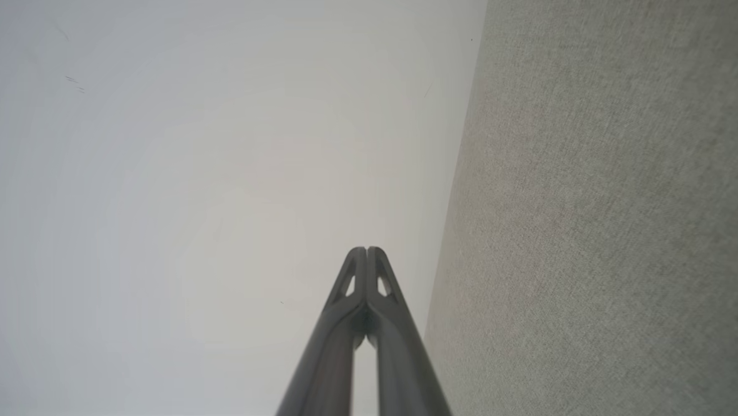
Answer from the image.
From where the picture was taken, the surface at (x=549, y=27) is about 0.20 meters away.
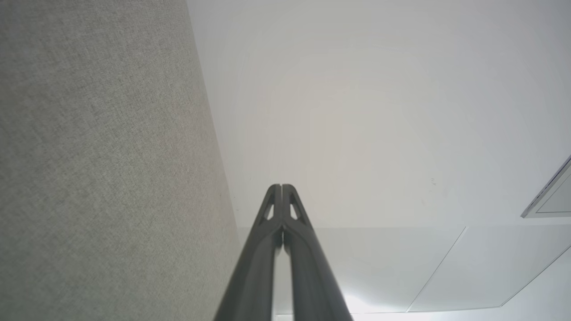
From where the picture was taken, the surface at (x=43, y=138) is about 0.11 meters away.
